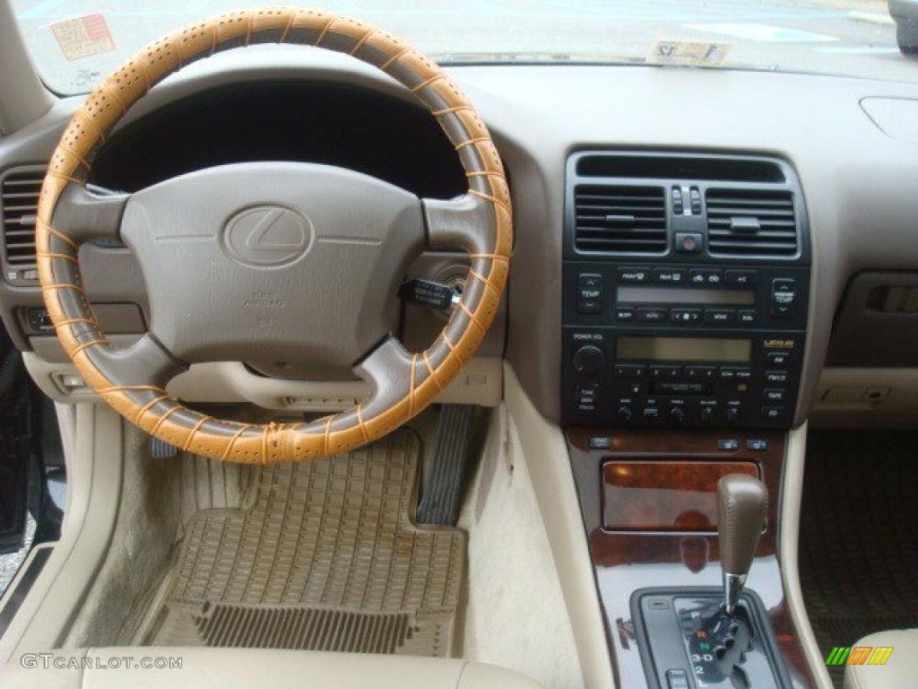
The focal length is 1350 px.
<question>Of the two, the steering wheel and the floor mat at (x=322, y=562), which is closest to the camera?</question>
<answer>the steering wheel</answer>
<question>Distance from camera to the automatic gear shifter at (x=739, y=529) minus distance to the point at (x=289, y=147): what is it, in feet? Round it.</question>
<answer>roughly -1 foot</answer>
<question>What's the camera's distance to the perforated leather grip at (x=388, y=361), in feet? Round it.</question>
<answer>roughly 4 feet</answer>
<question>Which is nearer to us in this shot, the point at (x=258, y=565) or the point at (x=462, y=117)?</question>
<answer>the point at (x=462, y=117)</answer>
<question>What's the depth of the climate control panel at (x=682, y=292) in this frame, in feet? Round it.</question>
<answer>roughly 4 feet</answer>
